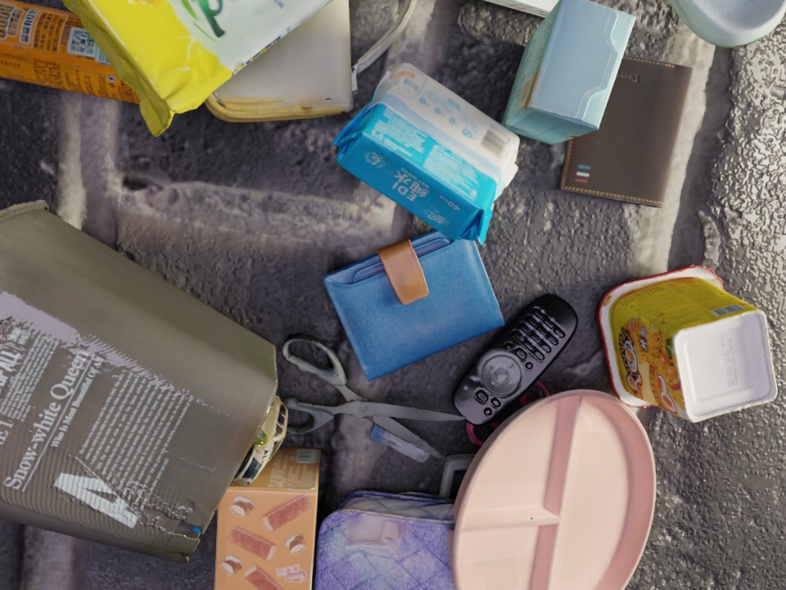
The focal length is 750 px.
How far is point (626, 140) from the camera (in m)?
0.633
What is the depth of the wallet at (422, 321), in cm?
64.0
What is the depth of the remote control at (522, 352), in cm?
65.8
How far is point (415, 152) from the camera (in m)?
0.564
